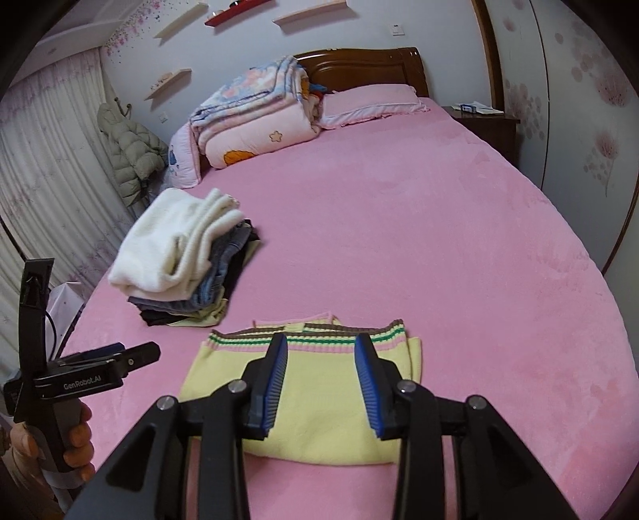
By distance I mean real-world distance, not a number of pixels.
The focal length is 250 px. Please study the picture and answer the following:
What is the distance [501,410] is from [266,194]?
31.48 inches

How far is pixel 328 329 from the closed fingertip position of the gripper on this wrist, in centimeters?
21.5

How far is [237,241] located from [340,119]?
3.440 feet

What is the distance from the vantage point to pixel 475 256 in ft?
1.151

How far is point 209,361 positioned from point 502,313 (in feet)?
1.464

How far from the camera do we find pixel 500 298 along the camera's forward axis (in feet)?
0.931

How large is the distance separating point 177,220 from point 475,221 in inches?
25.85

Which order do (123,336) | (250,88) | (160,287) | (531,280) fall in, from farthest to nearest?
1. (250,88)
2. (123,336)
3. (160,287)
4. (531,280)

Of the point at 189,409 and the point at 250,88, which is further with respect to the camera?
the point at 250,88

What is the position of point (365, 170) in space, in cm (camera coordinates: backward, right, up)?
(-67.6, 13.3, 31.3)

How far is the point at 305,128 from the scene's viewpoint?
1.032 metres

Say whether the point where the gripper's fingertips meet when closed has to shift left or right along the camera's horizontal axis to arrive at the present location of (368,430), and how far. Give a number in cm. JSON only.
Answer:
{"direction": "right", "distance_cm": 5.2}

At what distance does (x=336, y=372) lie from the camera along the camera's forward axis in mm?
291

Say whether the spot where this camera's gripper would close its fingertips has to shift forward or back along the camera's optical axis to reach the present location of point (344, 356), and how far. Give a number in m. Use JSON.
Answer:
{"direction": "forward", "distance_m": 0.176}

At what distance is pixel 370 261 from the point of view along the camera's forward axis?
0.418 metres

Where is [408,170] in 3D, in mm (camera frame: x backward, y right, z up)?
(-611, 247, 294)

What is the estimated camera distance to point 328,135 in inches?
42.92

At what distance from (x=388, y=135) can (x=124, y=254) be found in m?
1.007

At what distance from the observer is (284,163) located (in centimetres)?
93.2

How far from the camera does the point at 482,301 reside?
294mm

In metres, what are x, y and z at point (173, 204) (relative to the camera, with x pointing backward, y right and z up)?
(-0.537, -0.384, 0.185)

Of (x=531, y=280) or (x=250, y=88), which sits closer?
(x=531, y=280)

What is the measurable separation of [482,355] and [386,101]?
1.325 m

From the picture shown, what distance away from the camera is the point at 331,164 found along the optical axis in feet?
2.585

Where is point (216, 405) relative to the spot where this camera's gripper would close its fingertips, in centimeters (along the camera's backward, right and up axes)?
(6.2, -3.5, -0.6)

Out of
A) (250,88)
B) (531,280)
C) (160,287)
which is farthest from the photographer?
(250,88)
